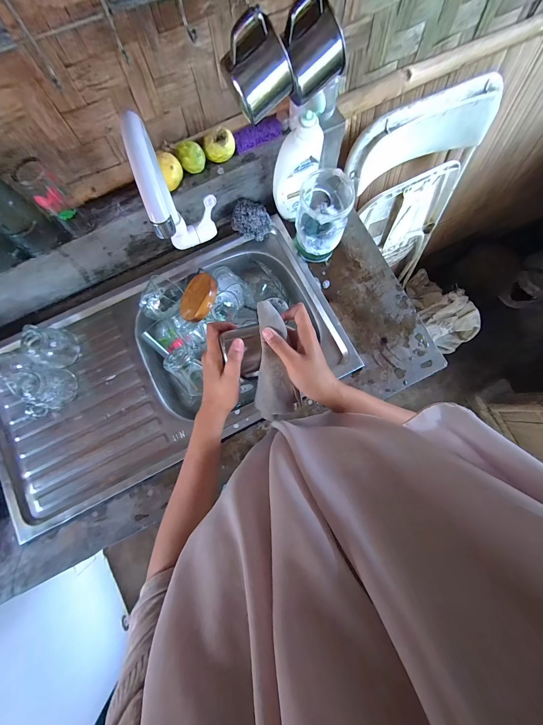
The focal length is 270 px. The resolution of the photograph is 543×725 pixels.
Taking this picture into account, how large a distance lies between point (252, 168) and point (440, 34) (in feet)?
1.609

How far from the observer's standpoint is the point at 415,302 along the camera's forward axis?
128.1 centimetres

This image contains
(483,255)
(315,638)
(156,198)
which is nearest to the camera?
(315,638)

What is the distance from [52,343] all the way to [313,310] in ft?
1.764

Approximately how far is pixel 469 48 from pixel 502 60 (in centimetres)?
15.4

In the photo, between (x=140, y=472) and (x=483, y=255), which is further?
(x=483, y=255)

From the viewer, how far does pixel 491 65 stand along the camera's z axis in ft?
2.168

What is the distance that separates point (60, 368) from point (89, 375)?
2.43 inches

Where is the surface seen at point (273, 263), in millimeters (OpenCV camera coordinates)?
(4, -230, 632)

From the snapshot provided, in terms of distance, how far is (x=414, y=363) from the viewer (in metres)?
0.580

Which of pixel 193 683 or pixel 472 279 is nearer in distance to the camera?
pixel 193 683

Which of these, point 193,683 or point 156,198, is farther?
point 156,198

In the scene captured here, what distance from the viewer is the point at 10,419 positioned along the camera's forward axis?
572 millimetres

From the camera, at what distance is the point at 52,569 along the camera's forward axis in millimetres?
517

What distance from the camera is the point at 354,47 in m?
0.514

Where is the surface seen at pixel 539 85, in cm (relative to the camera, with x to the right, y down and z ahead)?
(78.6, -81.0, 79.2)

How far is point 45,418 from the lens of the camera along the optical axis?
0.582 m

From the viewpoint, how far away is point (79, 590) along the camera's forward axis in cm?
111.3

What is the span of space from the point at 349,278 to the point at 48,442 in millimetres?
731

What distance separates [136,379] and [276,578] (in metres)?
0.509

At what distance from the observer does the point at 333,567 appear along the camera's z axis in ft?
0.516

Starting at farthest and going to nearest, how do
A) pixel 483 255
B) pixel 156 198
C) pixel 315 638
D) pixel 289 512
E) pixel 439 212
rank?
pixel 483 255, pixel 439 212, pixel 156 198, pixel 289 512, pixel 315 638

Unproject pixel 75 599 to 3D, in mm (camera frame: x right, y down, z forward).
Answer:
(-787, 950, 1085)
